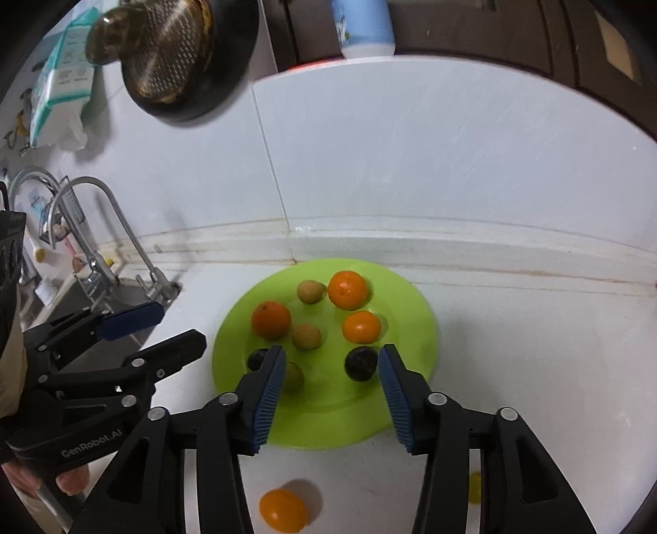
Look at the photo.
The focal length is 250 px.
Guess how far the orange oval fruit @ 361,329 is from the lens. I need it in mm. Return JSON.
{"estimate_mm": 222}

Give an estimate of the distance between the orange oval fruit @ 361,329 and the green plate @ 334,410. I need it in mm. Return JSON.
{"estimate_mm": 76}

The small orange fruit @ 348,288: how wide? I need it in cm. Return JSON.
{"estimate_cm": 4.1}

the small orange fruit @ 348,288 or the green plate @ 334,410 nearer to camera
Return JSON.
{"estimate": "green plate"}

